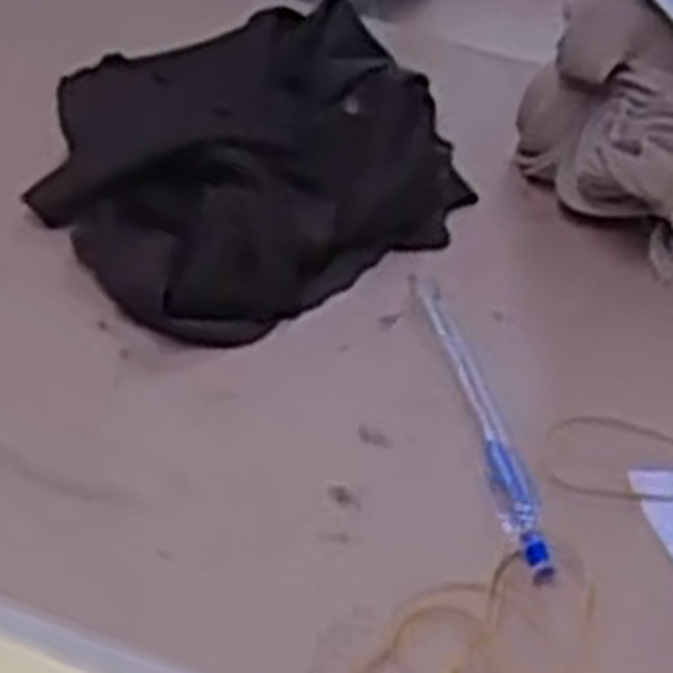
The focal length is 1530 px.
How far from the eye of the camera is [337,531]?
1.550 feet

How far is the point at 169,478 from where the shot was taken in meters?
0.478

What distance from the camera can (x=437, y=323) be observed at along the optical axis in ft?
1.788

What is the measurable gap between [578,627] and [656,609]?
26 millimetres

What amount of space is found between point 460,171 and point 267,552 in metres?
0.212

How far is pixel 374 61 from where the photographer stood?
0.604m

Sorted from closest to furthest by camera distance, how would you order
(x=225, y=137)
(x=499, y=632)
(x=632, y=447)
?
1. (x=499, y=632)
2. (x=632, y=447)
3. (x=225, y=137)

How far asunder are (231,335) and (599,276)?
148mm

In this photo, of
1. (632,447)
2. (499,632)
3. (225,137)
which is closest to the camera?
(499,632)

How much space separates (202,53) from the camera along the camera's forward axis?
627 millimetres

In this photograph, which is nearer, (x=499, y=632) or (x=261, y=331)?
(x=499, y=632)

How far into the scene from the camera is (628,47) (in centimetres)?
57.1

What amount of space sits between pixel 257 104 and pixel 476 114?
100 millimetres

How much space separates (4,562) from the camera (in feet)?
1.462

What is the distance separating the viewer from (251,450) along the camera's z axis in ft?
1.612

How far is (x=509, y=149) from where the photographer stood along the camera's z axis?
632 mm

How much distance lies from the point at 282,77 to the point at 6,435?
0.677 ft

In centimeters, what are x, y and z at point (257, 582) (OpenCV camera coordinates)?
(-2.3, 7.3, 45.2)

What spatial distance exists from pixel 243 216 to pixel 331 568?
0.143 metres

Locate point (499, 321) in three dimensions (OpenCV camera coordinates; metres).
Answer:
(0.058, -0.005, 0.550)

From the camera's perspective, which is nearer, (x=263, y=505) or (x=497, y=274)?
(x=263, y=505)

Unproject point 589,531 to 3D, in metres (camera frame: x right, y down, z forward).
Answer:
(0.078, 0.061, 0.481)
